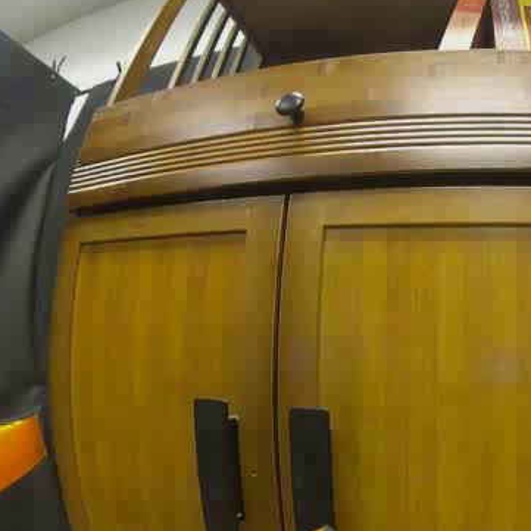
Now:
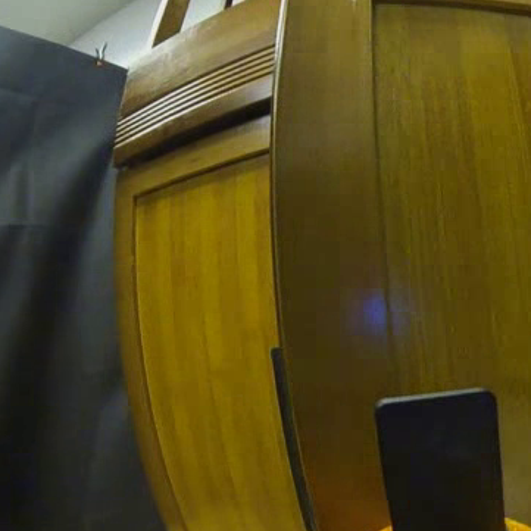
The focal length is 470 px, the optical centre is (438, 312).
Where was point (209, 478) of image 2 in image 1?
[119, 498]
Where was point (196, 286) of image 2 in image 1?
[127, 335]
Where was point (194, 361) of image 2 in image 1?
[118, 397]
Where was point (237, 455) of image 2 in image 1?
[147, 480]
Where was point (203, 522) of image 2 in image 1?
out of view
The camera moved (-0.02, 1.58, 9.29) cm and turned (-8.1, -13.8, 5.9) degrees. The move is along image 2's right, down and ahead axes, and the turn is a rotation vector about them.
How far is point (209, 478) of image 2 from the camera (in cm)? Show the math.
Same point in image 1: (119, 498)
Lens distortion: too large to triangulate
Depth by eye ~ 35.4 cm
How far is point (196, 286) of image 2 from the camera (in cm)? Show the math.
Same point in image 1: (127, 335)
Lens distortion: too large to triangulate
Depth by eye ~ 33.8 cm
